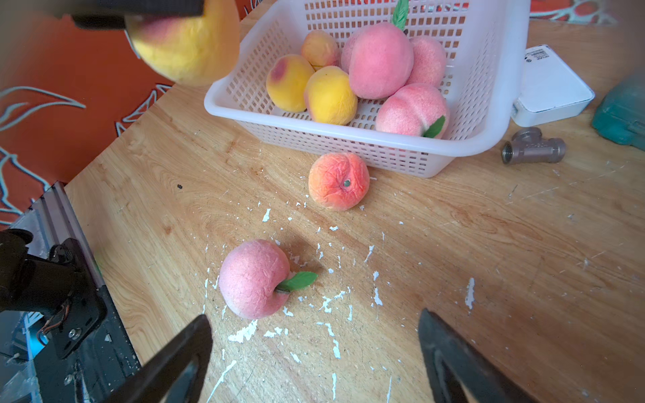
<question>Would the basket at <480, 30> come within reach after the fingertips travel 0.2m straight toward it? Reply YES or NO.</question>
<answer>NO</answer>
<question>To reach the blushed peach at <339, 175>, which vertical direction in the picture must the pink peach at <413, 109> travel?</question>
<answer>down</answer>
<question>Right or left? Which way must the leaf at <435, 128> be moved for it to appear horizontally centred in the photo?</question>
<answer>left</answer>
